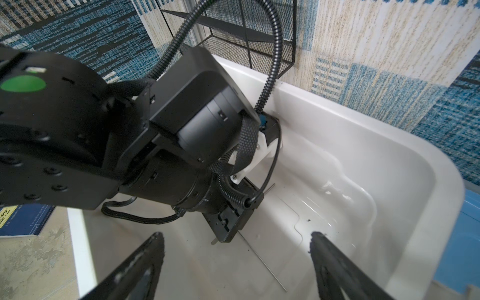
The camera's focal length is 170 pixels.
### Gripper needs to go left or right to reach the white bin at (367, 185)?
Right

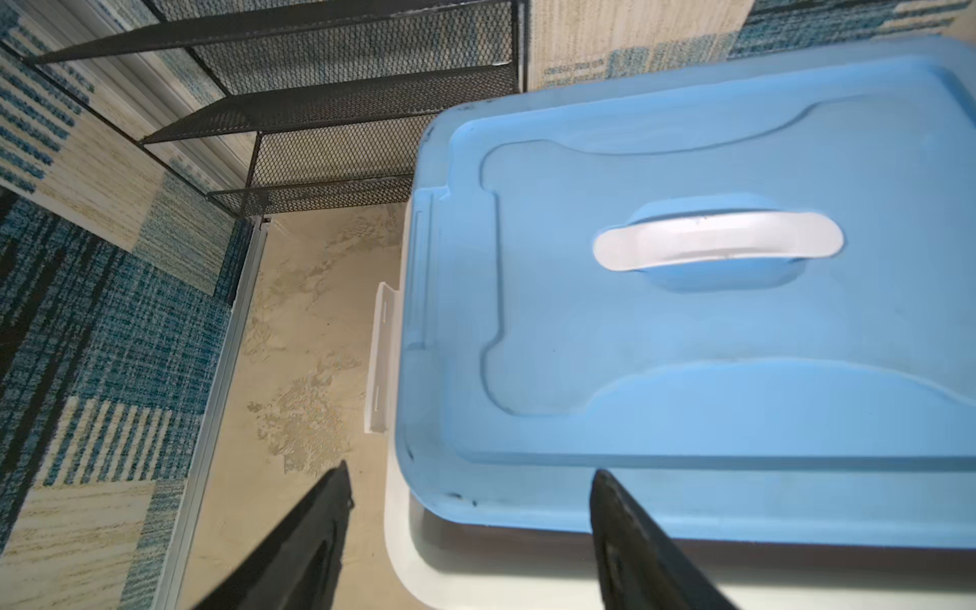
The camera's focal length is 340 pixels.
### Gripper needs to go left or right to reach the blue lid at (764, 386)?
Right

